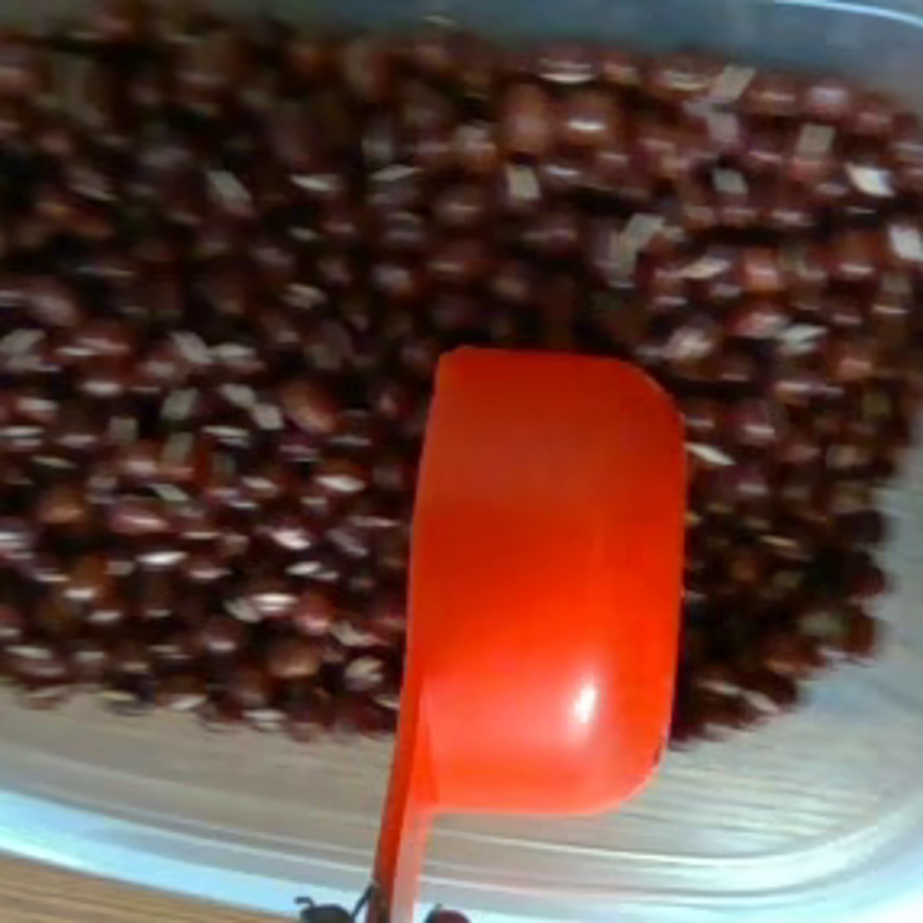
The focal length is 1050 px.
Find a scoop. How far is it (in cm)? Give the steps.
Position in the image: (553, 456)
Edges: (406, 639), (673, 669)
Size in the image = sqrt((673 - 406)**2 + (669 - 639)**2) = 269 px
Physical size ~ 2.9 cm
Depth = focal length * physical size / size in the image = 1050 * 2.9 / 269 = 11.3 cm
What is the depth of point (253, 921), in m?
0.221
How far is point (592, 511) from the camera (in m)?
0.108
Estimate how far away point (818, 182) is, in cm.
12.6
